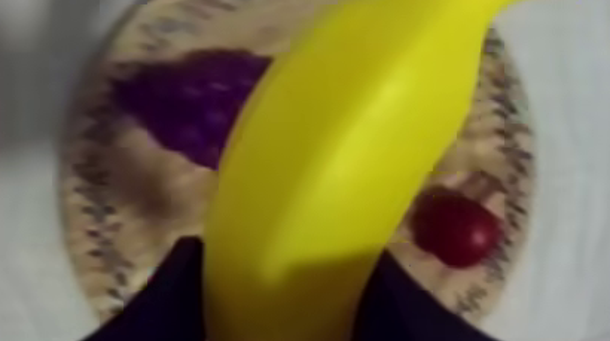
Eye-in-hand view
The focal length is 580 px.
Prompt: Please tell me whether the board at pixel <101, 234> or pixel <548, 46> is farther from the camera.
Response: Pixel <548, 46> is further.

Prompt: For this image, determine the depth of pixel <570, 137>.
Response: Roughly 43.3 centimetres.

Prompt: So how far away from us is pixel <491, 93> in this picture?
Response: Somewhere near 38.5 centimetres.

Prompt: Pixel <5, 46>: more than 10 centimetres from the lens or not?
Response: yes

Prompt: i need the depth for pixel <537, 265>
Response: 44.7 centimetres.

